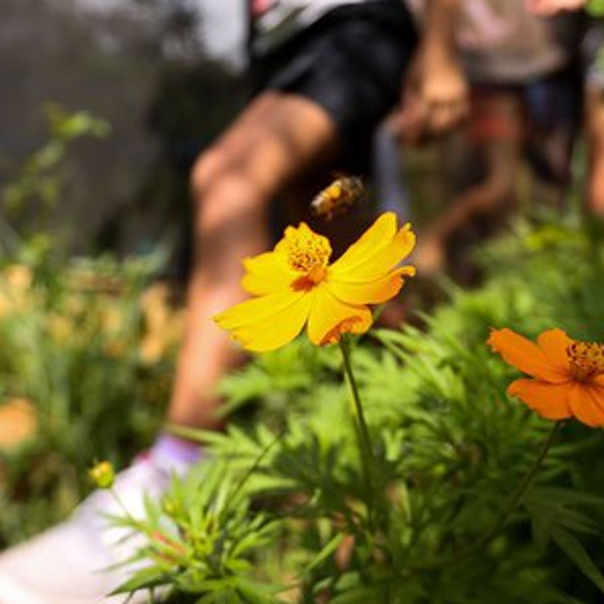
> What depth would a depth sensor at the camera report for the black shorts at (347, 69)?
1: 62.5 centimeters
2: 138.5 centimeters
3: 93.0 centimeters
4: 42.0 centimeters
3: 93.0 centimeters
> Quick one: depth of the white sneaker at (80, 562)?
1: 83.4 centimeters
2: 139.0 centimeters
1: 83.4 centimeters
> How far is the black shorts at (347, 69) to the white sneaker at (80, 562)?
1: 113.4 centimeters
2: 59.1 centimeters
2: 59.1 centimeters
